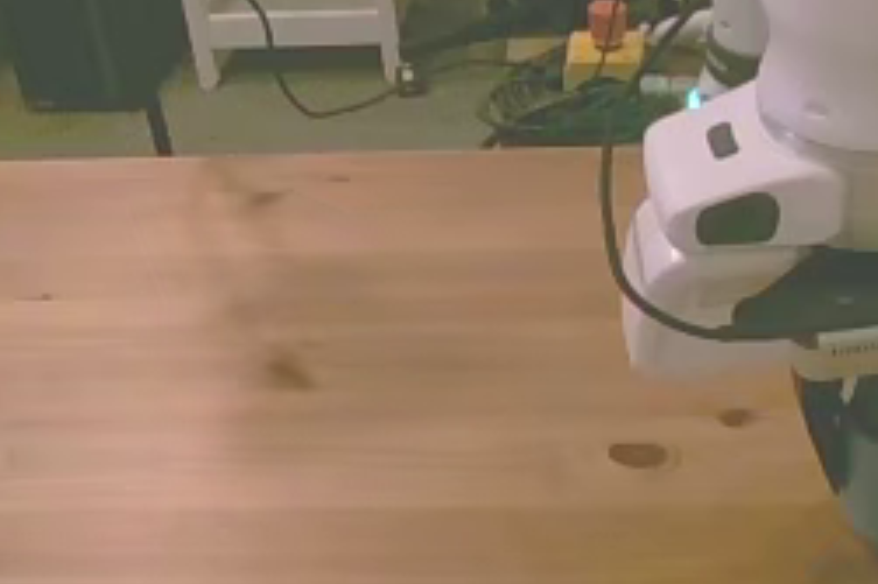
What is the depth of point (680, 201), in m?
0.523
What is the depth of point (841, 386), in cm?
61.0
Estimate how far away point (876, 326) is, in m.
0.581
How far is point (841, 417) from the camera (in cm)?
62.3
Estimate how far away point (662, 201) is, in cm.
53.0
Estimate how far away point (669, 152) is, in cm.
54.7
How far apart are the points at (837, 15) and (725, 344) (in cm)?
16.5
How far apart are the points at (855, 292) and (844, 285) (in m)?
0.006
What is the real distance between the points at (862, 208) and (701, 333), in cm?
9.6
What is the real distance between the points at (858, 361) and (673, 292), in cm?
10.6
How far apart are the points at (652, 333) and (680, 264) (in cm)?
4.0
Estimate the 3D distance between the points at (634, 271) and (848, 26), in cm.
14.3
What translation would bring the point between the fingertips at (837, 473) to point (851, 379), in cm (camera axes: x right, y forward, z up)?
-0.4, -5.4, 5.1
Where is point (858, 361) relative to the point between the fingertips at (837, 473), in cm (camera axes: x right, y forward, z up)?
-0.2, -5.9, 5.9
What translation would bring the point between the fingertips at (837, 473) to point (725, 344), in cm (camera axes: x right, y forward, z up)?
-6.3, -8.6, 6.8
